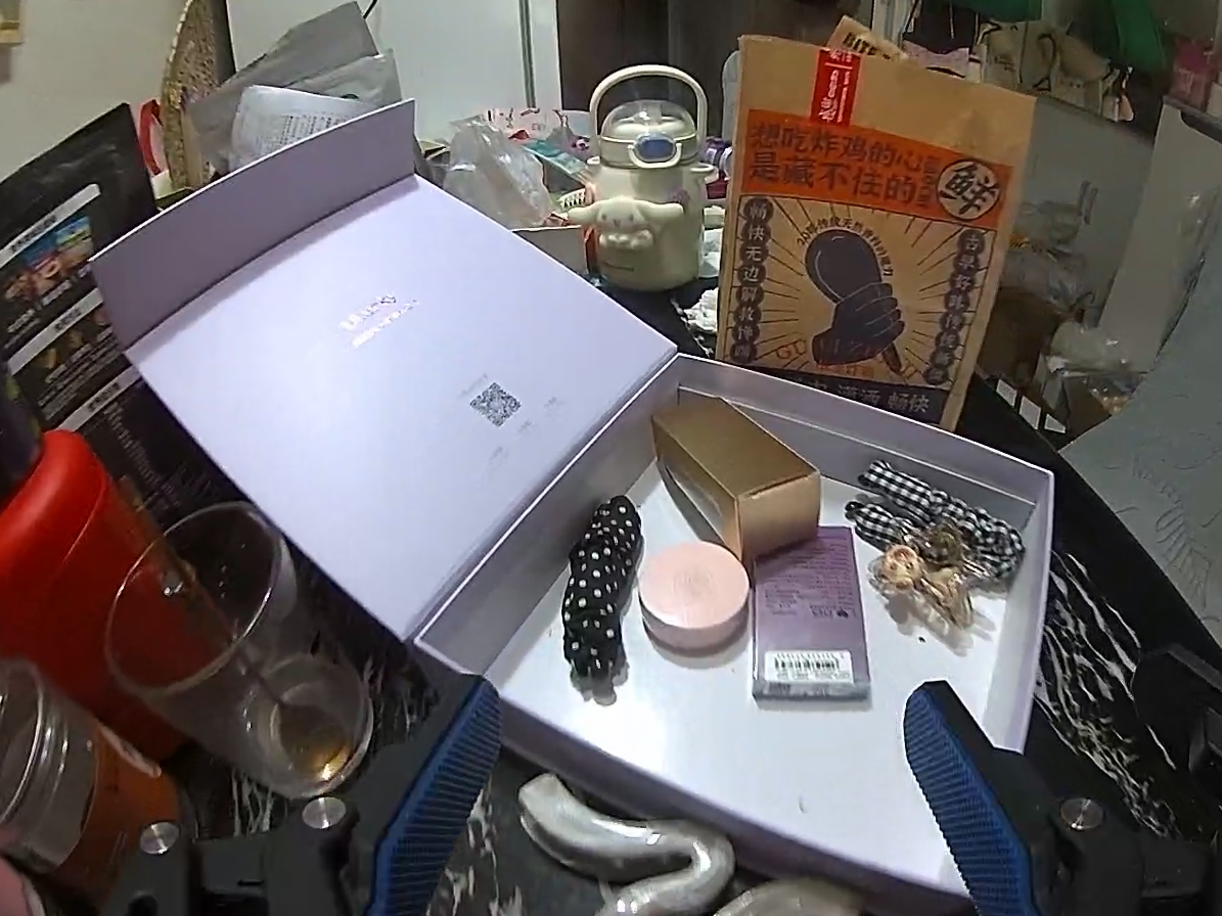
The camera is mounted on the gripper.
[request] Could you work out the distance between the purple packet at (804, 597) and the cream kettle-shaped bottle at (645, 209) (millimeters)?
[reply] 329
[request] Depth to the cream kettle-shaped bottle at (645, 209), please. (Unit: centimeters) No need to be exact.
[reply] 44
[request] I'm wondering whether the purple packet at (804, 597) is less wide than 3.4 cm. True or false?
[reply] False
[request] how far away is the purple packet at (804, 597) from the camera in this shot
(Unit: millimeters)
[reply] 281
